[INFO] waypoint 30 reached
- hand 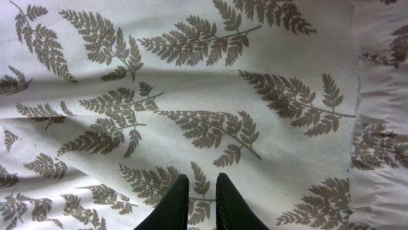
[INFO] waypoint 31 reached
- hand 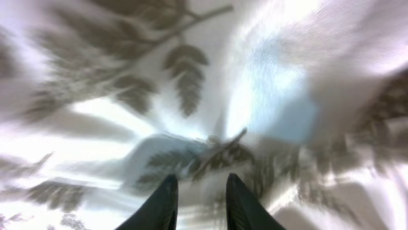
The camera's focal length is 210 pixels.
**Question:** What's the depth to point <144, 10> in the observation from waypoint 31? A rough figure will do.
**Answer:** 3 in

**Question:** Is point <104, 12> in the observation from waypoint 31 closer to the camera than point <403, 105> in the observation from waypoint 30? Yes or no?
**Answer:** Yes

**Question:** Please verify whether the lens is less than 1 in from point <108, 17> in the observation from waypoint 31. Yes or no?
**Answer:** No

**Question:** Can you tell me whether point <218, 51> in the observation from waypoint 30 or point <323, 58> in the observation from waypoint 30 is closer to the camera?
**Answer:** Point <323, 58> in the observation from waypoint 30

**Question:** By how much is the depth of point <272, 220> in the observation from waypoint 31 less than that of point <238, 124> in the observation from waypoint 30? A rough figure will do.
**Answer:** 4 in

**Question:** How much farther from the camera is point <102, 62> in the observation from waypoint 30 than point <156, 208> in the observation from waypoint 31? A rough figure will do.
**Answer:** 5 in

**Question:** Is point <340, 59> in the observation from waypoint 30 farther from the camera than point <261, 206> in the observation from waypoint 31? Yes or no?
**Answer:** Yes

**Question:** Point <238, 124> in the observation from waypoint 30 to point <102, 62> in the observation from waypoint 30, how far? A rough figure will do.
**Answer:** 5 in

